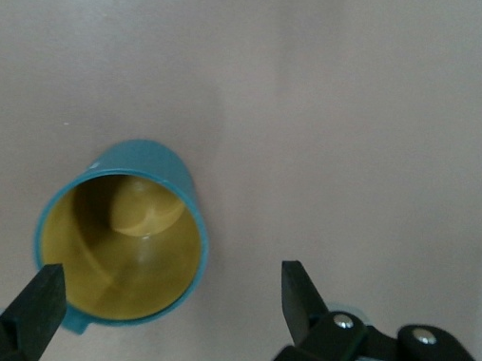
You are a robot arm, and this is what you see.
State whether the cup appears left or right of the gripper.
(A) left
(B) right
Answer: A
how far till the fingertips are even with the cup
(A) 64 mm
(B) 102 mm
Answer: B
